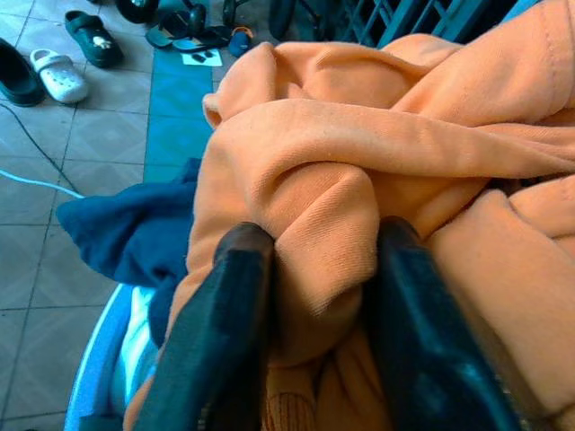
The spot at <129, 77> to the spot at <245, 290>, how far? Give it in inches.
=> 47.1
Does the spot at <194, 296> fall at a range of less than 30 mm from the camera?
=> no
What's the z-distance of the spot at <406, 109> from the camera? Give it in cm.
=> 11.9
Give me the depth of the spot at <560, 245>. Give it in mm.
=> 79
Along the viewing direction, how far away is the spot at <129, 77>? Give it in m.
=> 1.085
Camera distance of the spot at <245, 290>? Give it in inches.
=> 2.4
